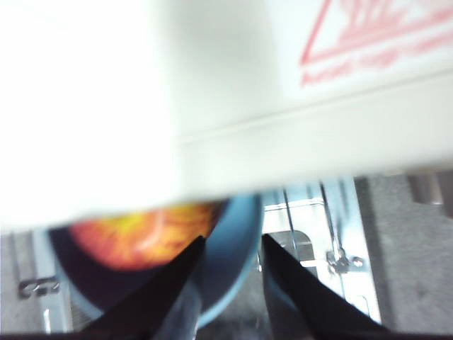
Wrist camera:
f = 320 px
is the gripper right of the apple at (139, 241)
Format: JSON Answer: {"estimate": true}
